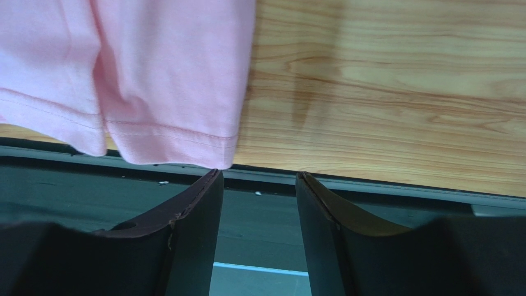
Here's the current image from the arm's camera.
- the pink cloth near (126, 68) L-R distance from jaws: Left: 6.5 cm
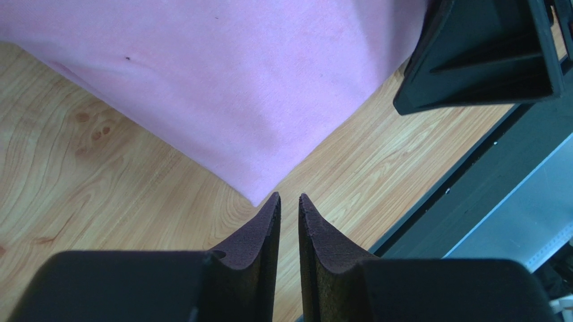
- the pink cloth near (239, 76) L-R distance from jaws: Left: 2.5 cm
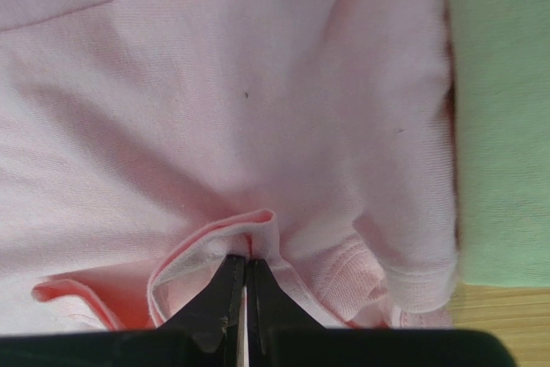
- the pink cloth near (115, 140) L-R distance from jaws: Left: 4.4 cm
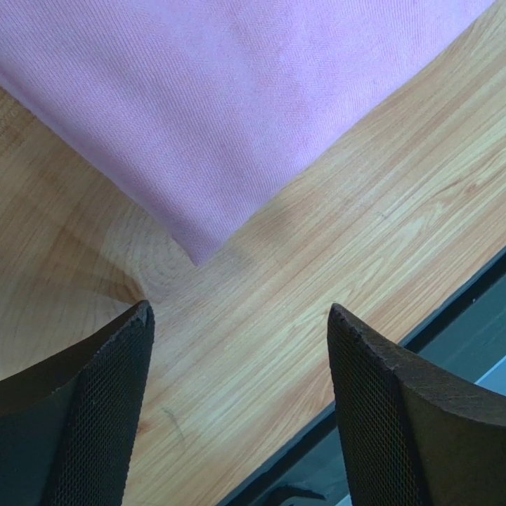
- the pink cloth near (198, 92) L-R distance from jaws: Left: 0.9 cm
